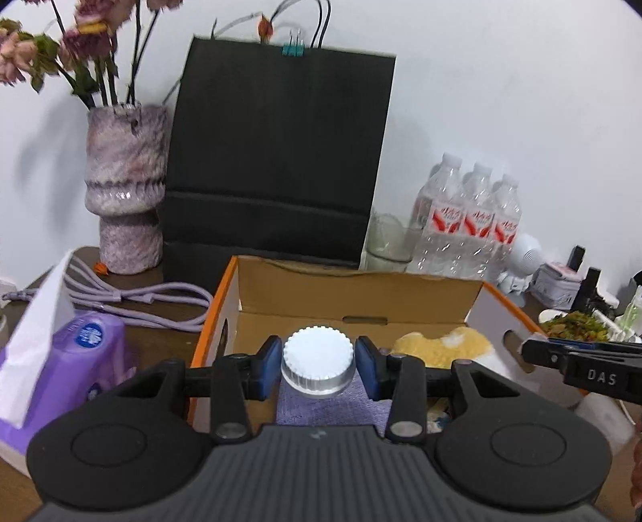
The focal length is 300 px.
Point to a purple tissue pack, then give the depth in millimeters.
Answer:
(76, 353), 143 millimeters

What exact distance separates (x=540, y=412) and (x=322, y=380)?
9.4 centimetres

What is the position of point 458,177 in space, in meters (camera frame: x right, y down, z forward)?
(0.220, -0.146, 0.426)

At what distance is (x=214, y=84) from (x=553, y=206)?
0.659 m

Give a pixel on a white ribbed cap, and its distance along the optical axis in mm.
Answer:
(319, 361), 137 mm

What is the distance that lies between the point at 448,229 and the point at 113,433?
1.538ft

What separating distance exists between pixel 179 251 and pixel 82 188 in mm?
302

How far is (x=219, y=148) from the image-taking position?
1.036ft

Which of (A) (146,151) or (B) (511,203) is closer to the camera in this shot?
(A) (146,151)

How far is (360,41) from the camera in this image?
0.360m

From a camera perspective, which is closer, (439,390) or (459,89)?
(439,390)

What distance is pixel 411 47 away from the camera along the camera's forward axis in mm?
363

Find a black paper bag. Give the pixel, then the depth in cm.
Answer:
[277, 161], 32.9 cm

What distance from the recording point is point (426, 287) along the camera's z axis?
0.361 meters

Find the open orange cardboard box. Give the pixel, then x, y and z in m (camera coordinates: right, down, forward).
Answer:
(361, 281), at (0.048, 0.014, 0.347)

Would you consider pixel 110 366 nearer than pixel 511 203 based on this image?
Yes

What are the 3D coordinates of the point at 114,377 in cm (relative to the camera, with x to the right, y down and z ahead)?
(-15.0, 7.9, 17.1)

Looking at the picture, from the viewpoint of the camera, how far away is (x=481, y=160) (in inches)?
17.60

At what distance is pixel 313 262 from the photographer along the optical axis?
37.5cm

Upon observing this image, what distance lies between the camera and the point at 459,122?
0.418m

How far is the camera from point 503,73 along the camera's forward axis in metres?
0.376
